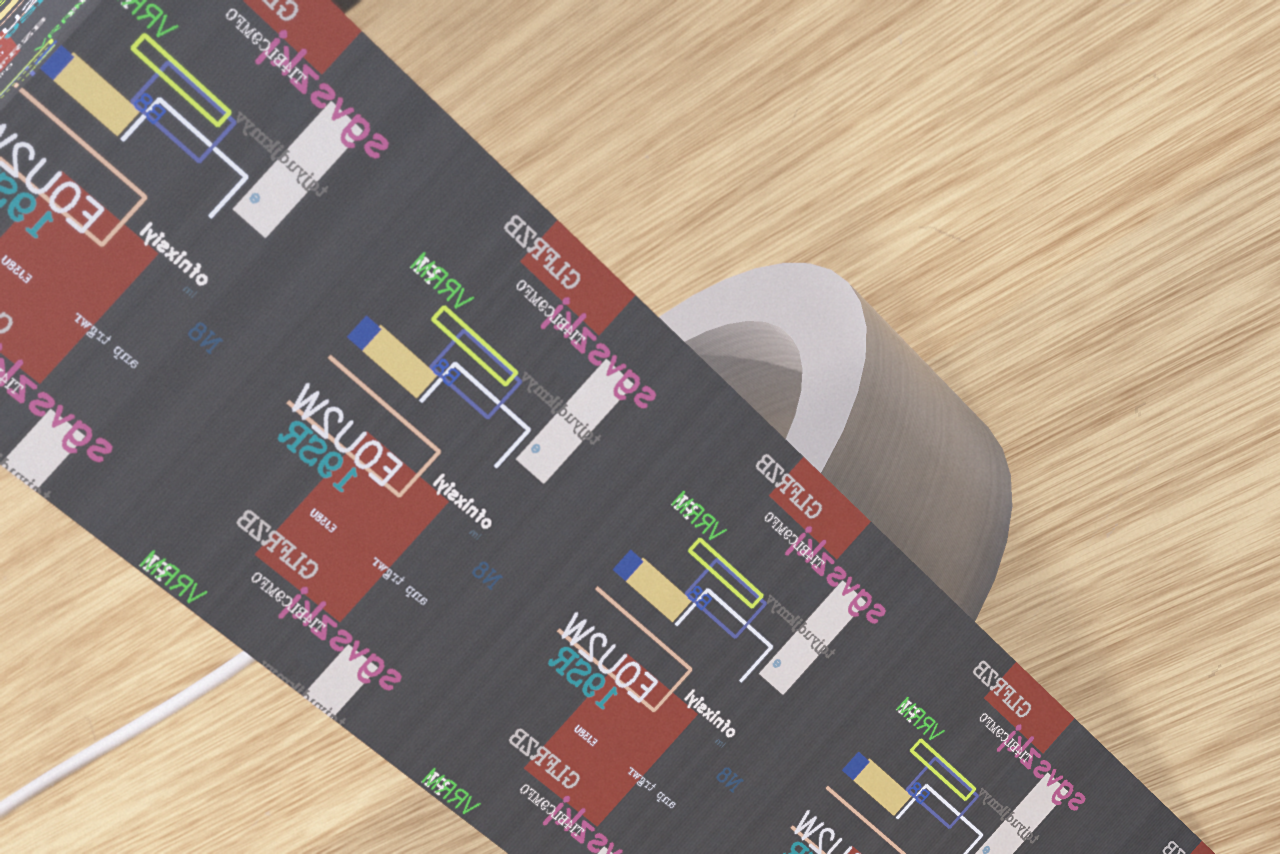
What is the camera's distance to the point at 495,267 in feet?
0.933

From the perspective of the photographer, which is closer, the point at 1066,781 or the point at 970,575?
the point at 1066,781

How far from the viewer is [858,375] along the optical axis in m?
0.426

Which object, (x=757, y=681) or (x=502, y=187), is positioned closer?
(x=502, y=187)

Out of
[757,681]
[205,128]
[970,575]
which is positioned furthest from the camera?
[970,575]

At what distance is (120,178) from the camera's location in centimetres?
26.5

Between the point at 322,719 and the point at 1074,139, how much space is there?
0.812 feet

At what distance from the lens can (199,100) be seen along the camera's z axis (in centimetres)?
26.6

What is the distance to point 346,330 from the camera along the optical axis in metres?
0.280

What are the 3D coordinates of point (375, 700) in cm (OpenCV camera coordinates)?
(-3.5, 3.6, 29.6)

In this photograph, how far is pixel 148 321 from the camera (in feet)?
0.889

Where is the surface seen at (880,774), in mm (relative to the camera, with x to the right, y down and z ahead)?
(35, 51, 327)

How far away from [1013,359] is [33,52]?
0.881 ft

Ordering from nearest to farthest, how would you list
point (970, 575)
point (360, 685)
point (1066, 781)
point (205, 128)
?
point (205, 128), point (360, 685), point (1066, 781), point (970, 575)

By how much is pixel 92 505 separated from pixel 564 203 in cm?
44.7

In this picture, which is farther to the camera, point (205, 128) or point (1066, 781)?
point (1066, 781)

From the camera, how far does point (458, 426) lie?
0.289m

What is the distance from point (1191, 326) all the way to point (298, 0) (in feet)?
0.777

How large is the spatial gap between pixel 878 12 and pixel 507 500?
1.248ft

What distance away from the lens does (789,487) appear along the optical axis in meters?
0.308

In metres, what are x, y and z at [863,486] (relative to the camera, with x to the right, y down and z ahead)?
(0.042, 0.011, 0.419)

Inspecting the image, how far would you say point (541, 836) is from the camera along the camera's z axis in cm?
31.0
